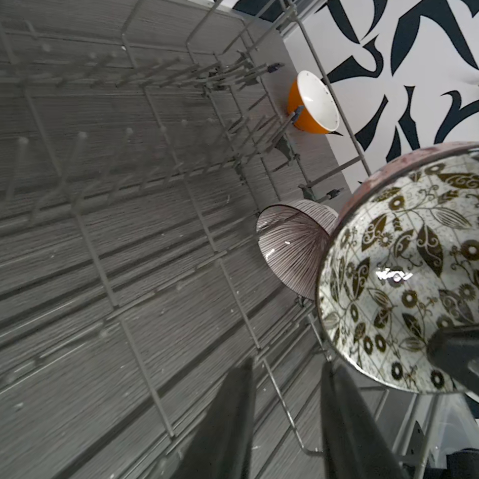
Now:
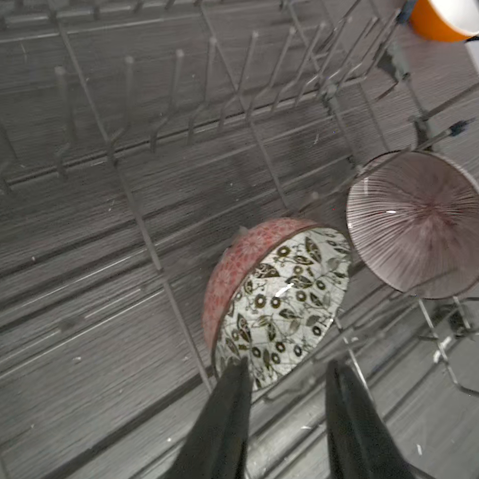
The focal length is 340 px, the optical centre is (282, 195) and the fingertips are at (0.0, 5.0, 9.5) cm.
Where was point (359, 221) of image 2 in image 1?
[274, 249]
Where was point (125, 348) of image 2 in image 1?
[68, 389]
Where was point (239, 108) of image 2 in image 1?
[183, 169]
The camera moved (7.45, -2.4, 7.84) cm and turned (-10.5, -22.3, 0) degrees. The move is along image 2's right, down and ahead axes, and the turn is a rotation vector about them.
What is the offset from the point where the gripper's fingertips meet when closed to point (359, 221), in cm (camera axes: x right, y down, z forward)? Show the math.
Same point in image 1: (274, 249)
Lens distortion: small
Corrected for the turn = (274, 249) rotated by (10.5, 22.3, 0) degrees = (412, 187)
Parallax in x = 412 - 359 = 53 px
Pixels from centre = 412 - 282 = 130 px
Depth = (focal length * move right - pixels from centre * move ahead) / parallax = (340 * 7.45 - 130 * 7.84) / 53 = (2533 - 1019.2) / 53 = 1513.8 / 53 = 28.6 cm
Right of the camera = (x - centre x) * depth / focal length = (359 - 282) * 28.6 / 340 = 6.5 cm
Down from the camera = (y - centre y) * depth / focal length = (221 - 195) * 28.6 / 340 = 2.2 cm
Offset = (right, down, depth) - fingertips = (6.5, 2.2, 28.6) - (0.0, 5.0, 9.5) = (6.5, -2.8, 19.1) cm
Would the fingertips close on that exact spot? no
